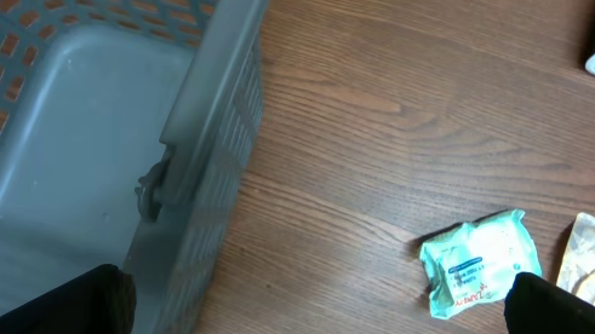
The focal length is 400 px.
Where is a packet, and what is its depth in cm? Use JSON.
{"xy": [475, 257], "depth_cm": 36.6}
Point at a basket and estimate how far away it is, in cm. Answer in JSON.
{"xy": [95, 78], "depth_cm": 39.9}
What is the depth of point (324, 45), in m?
0.429
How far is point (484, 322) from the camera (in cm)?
38.0
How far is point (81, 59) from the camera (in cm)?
40.1
